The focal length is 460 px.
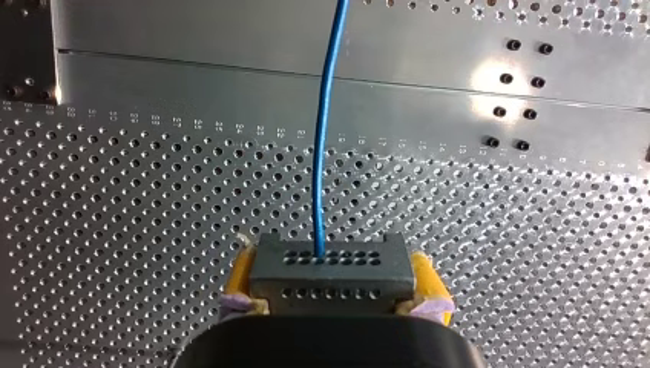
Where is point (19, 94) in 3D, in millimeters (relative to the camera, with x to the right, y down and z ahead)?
(-284, -95, 427)

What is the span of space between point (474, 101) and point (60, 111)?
0.392 m

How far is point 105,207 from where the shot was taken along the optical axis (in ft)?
1.540

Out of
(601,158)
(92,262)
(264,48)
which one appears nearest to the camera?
(264,48)

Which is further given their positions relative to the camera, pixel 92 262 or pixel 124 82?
pixel 92 262

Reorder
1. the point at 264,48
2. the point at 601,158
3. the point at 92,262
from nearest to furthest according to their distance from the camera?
the point at 264,48
the point at 601,158
the point at 92,262

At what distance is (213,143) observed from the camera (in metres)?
0.449

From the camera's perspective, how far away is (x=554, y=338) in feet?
1.717

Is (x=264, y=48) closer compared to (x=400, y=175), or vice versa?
(x=264, y=48)

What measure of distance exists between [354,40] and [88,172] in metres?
0.289

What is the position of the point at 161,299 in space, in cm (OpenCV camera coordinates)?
(-17.9, 11.1, 50.2)

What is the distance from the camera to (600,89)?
43.7 centimetres

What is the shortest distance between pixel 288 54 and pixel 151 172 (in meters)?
0.178

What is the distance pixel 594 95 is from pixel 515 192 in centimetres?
11.4

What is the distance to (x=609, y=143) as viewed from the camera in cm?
45.3

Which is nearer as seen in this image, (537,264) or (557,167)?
(557,167)

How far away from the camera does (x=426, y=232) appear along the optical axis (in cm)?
48.1

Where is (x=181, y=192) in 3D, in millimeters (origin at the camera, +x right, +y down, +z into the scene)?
(-146, -5, 464)

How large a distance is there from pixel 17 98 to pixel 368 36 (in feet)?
1.080

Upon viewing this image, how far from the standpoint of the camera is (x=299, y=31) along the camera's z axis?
1.370 ft

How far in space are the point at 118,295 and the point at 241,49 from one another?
0.956ft

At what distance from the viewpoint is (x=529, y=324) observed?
517 millimetres

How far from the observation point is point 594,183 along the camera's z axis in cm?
46.6
